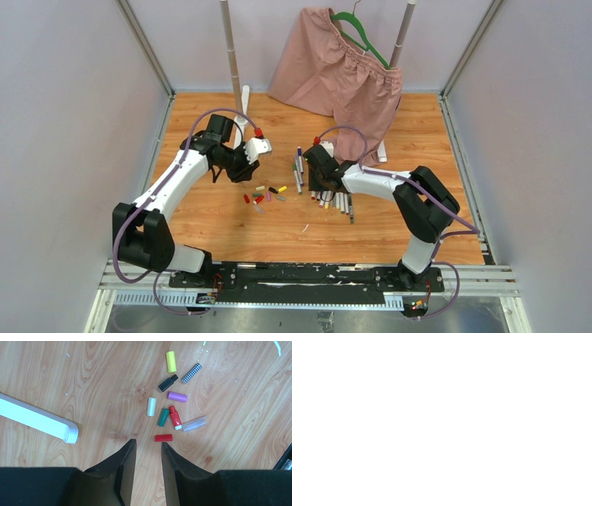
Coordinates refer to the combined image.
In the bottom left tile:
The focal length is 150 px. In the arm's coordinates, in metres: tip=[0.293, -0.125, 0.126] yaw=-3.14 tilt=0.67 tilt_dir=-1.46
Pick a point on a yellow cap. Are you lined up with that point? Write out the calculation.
Yellow cap: pixel (170, 361)
Spot straight below the gripper: (154, 422)
Gap right in the picture: about 0.023 m
Gap up in the picture: about 0.098 m
Picture right, in the arm's axes = (cos(yaw), sin(yaw)) = (cos(-3.14), sin(-3.14)) = (-1.000, -0.002)
Picture up, in the arm's axes = (-sin(yaw), cos(yaw)) = (0.002, -1.000)
Move = gap right * picture right + gap up * picture up = 0.023 * (-1.000, -0.002) + 0.098 * (0.002, -1.000) = (-0.023, -0.098) m
Target = tip + move = (0.293, -0.125) + (-0.023, -0.098) = (0.270, -0.223) m
Distance to move = sqrt((-0.023)^2 + (-0.098)^2) = 0.101 m
Lined up (within 0.02 m)? 0.101 >= 0.02, so no
